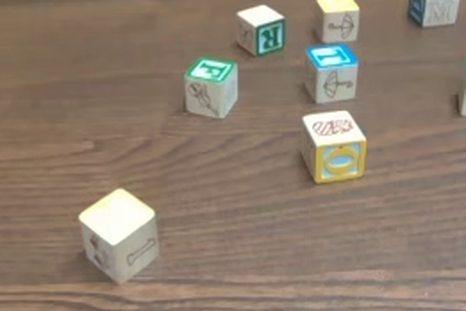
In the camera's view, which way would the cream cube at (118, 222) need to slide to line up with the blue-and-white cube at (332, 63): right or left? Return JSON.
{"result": "right"}
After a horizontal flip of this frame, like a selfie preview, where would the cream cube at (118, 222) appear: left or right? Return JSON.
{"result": "right"}
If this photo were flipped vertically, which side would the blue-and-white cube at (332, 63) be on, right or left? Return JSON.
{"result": "right"}
